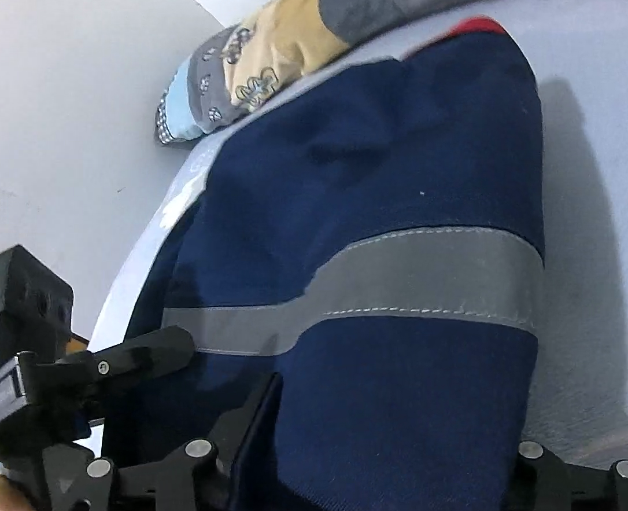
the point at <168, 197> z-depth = 77.7 cm.
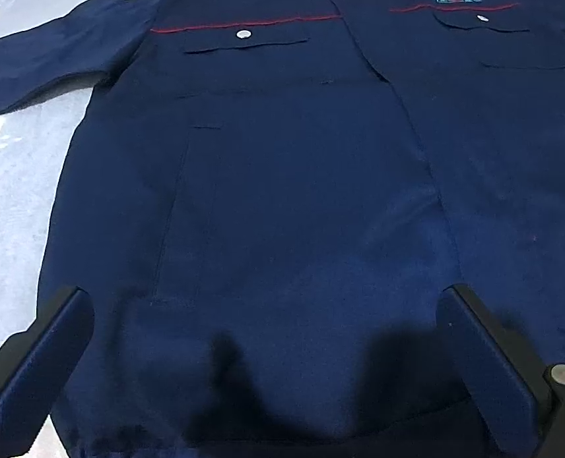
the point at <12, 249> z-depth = 24.1 cm.
